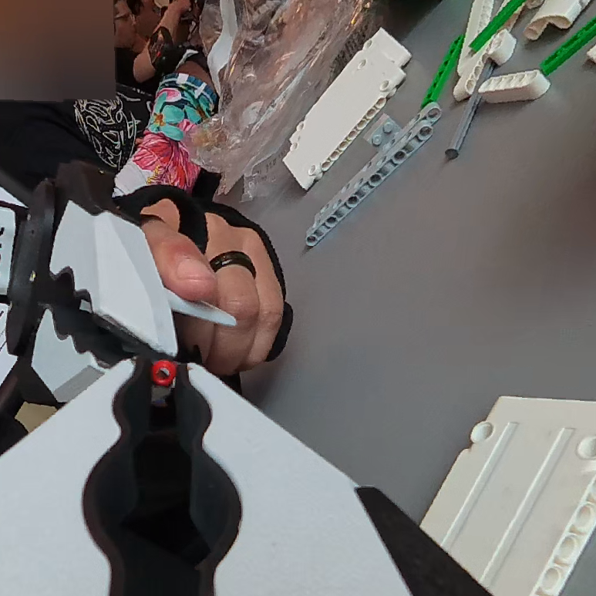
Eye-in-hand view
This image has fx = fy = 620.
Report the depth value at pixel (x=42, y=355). 21.4 centimeters
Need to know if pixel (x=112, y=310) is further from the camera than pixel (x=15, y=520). yes
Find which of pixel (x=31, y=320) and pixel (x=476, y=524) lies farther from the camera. pixel (x=31, y=320)
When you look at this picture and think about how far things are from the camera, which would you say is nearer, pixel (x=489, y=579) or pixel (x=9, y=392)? pixel (x=489, y=579)
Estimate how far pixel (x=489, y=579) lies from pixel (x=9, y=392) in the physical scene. 46.8 centimeters
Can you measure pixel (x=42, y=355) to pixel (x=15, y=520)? 14.7 centimeters
